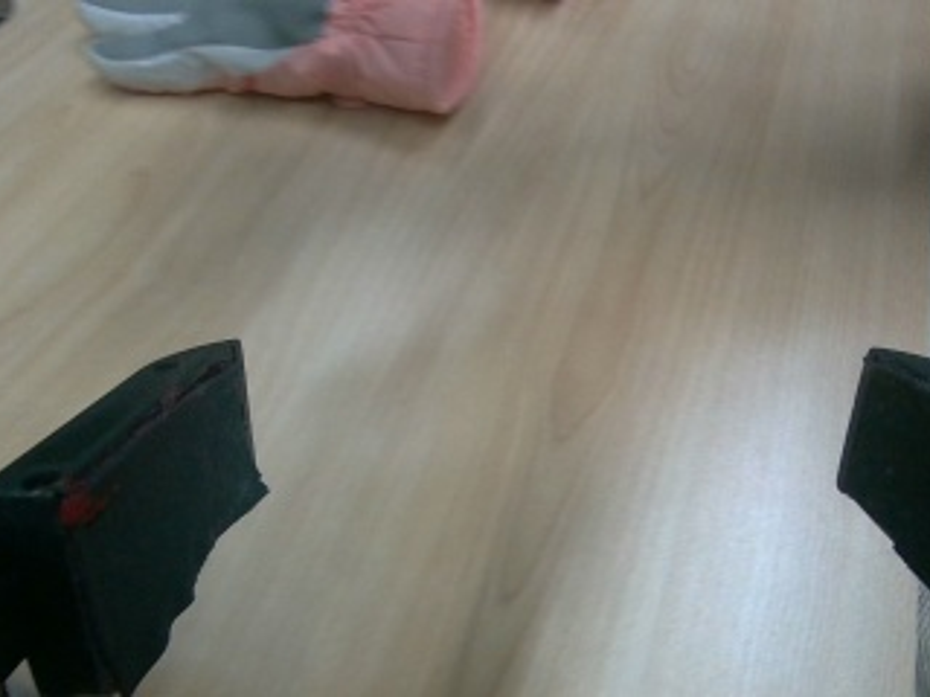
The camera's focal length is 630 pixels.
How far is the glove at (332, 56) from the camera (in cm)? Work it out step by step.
Actual span ≈ 19.1 cm
Opposite edges: (88, 56), (478, 56)
Span in the image = 478 - 88 = 390 px
Depth = focal length × actual span / span in the image = 630 × 19.1 / 390 = 30.9 cm
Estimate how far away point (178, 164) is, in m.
0.297
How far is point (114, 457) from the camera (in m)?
0.063
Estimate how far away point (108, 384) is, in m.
0.238
